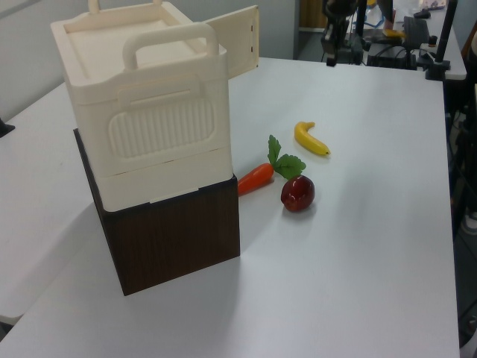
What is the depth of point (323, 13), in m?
1.014
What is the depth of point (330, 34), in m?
1.013
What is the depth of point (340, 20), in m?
1.028
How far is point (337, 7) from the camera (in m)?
0.983
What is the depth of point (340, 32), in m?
1.032
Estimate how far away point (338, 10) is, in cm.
98.6
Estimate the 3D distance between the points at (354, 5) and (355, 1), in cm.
0.9
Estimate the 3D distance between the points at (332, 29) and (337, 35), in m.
0.027
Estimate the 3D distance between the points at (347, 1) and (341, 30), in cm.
6.9
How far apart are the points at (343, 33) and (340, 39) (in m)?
0.020
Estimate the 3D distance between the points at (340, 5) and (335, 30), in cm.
5.6
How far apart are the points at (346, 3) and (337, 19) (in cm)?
3.8
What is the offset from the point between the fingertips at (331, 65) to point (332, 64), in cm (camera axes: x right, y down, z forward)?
-0.2, 0.2, -1.7
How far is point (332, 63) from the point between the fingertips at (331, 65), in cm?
1.9
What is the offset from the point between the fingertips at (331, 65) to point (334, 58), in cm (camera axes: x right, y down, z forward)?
0.3, -1.1, -2.1
